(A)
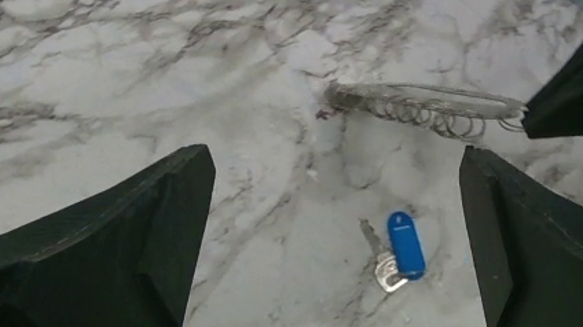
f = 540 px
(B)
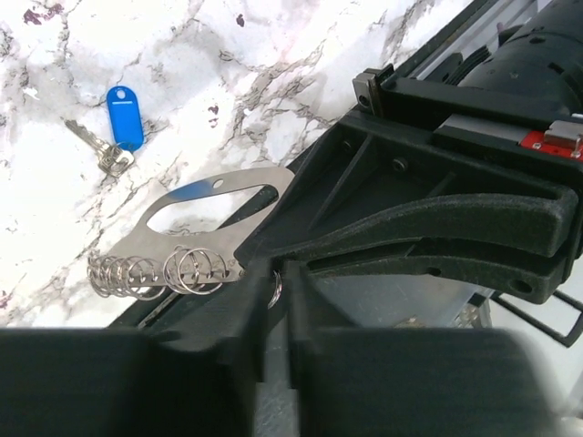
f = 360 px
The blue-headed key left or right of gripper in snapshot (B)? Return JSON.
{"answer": "left"}
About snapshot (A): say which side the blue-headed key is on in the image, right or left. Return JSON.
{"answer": "right"}
